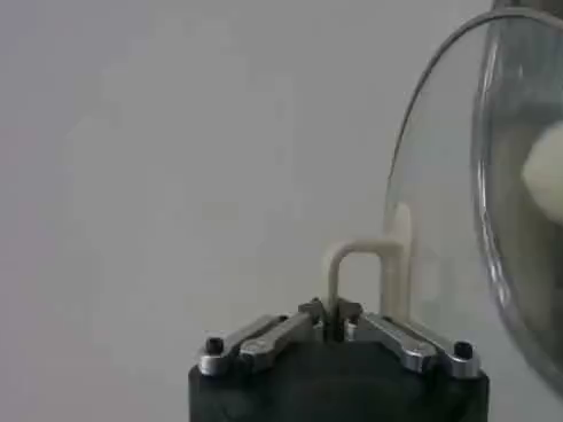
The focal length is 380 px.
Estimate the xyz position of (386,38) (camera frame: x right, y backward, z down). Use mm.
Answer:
(138, -483, -225)

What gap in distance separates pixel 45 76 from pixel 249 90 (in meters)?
0.273

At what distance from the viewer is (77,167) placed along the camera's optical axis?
53.6 cm

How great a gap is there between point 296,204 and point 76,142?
12.22 inches

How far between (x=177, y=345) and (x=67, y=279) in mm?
181

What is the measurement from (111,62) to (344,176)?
34.4cm

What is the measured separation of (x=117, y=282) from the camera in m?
0.549

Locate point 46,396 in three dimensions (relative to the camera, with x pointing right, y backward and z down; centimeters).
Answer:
(-34.1, -57.4, 27.0)

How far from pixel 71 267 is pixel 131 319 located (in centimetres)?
11.0

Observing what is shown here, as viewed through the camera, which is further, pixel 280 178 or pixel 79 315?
pixel 79 315

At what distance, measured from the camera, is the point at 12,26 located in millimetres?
521

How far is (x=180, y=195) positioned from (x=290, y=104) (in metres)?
0.193

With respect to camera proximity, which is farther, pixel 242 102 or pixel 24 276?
pixel 24 276

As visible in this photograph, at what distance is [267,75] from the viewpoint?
500 mm

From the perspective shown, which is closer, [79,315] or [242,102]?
[242,102]

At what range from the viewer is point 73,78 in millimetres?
523

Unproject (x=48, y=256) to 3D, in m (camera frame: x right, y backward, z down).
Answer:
(-0.325, -0.553, 0.063)

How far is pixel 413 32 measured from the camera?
47.7cm

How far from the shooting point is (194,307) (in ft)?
1.784

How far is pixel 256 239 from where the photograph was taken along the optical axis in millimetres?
528

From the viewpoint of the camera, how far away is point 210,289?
540mm
